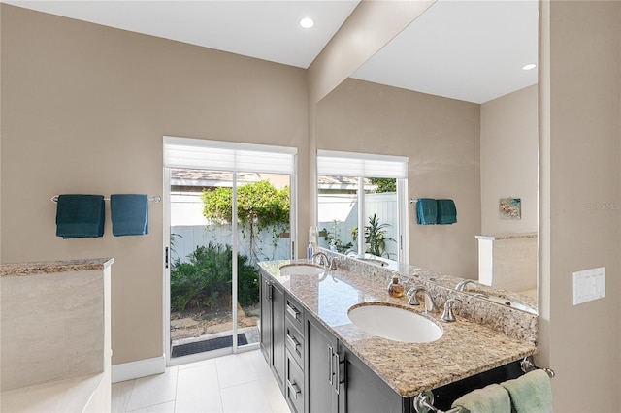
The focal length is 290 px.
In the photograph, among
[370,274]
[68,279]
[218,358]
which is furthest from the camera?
[218,358]

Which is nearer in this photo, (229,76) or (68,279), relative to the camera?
(68,279)

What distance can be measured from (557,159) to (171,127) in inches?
107

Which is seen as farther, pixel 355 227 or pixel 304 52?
pixel 304 52

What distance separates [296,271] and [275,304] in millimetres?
466

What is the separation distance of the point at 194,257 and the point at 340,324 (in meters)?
1.92

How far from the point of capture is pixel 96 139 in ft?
7.82

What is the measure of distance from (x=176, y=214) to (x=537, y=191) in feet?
8.77

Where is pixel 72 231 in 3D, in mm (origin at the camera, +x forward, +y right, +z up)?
(2188, -1791, -186)

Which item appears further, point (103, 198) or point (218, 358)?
point (218, 358)

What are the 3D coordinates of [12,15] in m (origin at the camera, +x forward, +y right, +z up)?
(2.17, -2.23, 1.43)

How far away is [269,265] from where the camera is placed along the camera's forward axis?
2691 millimetres

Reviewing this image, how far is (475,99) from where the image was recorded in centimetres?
141

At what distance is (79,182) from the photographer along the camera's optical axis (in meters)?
2.33

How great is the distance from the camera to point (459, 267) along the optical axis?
4.88ft

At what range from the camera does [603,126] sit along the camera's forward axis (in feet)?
3.91

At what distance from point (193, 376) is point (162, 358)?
331 millimetres

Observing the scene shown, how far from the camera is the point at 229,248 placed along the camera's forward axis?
291 cm

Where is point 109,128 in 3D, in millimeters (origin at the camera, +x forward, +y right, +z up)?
(2422, -1676, 650)

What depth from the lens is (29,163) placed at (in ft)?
7.20

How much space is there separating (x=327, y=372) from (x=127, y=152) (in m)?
2.33

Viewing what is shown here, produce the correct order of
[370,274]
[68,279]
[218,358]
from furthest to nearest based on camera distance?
[218,358] > [370,274] > [68,279]

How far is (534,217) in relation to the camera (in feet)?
3.71
